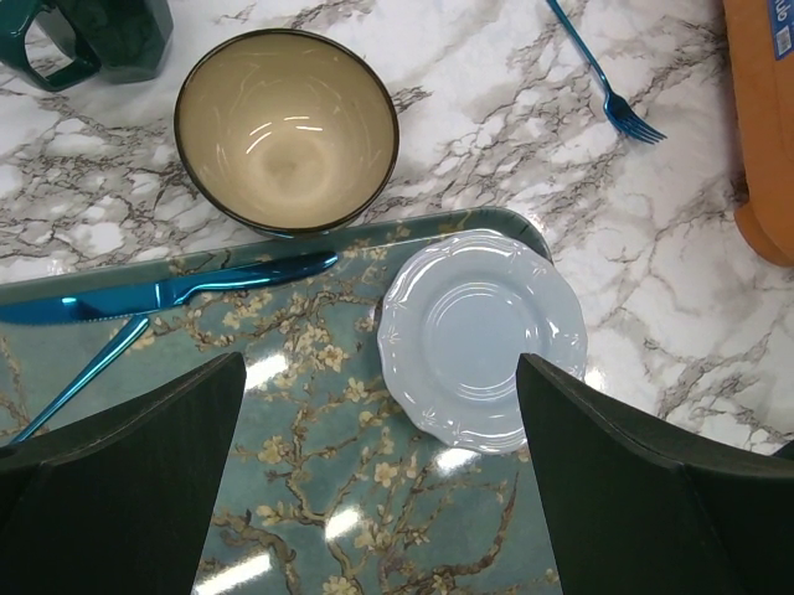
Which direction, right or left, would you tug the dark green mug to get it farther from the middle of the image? left
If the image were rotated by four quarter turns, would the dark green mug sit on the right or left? left
